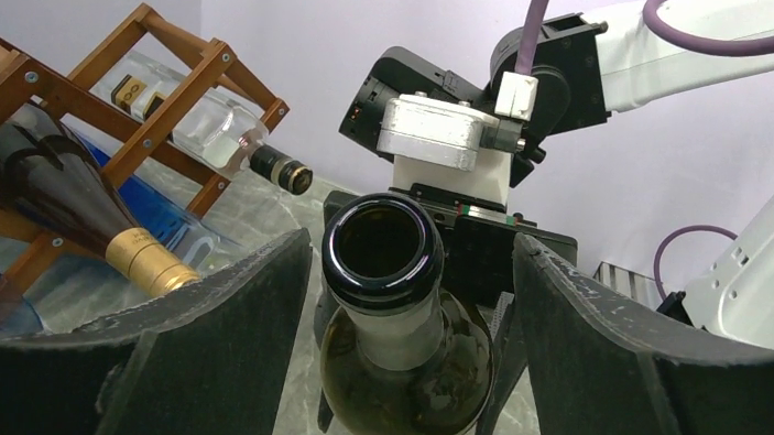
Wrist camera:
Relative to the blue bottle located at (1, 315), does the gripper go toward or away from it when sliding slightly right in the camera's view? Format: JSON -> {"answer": "away from"}
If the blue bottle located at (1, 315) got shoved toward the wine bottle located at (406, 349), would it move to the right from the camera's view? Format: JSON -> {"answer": "yes"}
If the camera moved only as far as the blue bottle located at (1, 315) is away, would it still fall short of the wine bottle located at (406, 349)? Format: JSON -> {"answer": "no"}
